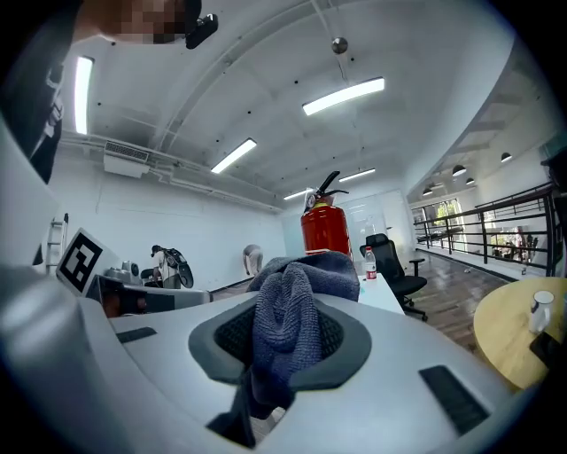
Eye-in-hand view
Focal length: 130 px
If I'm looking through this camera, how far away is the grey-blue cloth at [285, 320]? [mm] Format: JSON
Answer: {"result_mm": 78}
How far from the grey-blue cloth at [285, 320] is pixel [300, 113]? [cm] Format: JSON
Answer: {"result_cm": 347.7}
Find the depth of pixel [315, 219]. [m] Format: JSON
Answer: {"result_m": 0.340}
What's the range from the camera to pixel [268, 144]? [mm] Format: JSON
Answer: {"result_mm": 3342}
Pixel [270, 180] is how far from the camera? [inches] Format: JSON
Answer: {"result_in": 210.0}
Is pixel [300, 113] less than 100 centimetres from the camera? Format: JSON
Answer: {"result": false}
